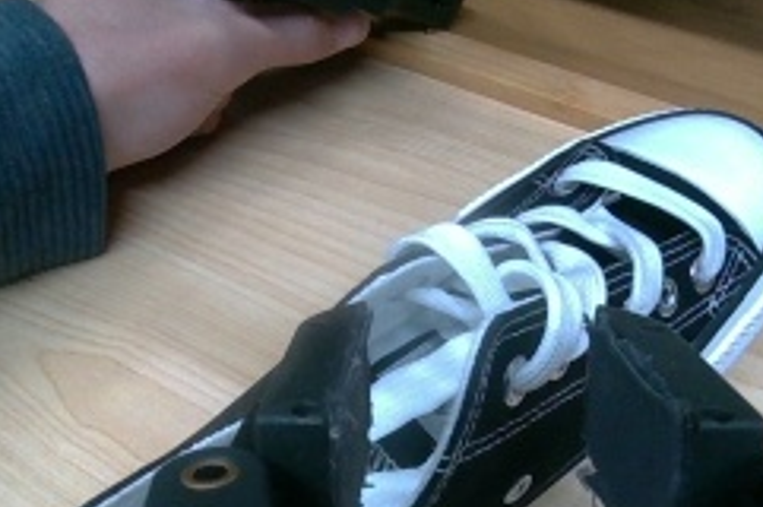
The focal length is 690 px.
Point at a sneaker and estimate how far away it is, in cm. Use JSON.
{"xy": [647, 223], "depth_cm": 18.5}
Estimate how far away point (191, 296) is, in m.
0.238
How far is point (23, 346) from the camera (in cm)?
22.7
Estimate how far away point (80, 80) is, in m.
0.205
